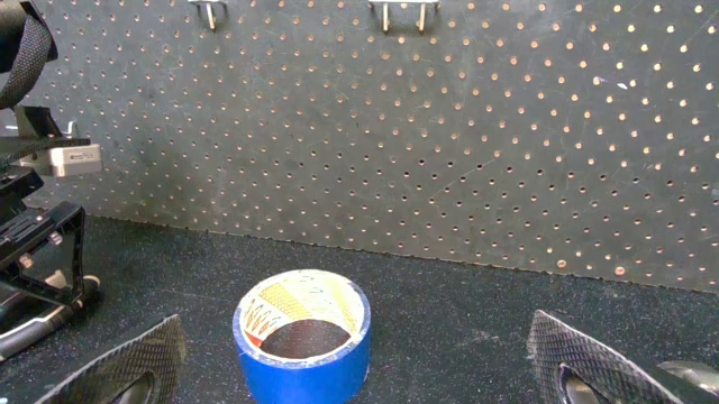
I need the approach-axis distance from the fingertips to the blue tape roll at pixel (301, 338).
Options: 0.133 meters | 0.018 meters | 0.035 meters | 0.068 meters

0.133 meters

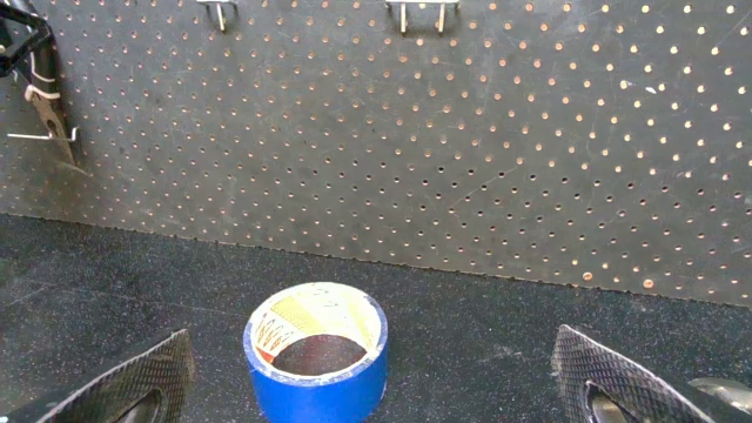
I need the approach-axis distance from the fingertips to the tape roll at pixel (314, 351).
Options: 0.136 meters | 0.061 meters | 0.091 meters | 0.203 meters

0.136 meters

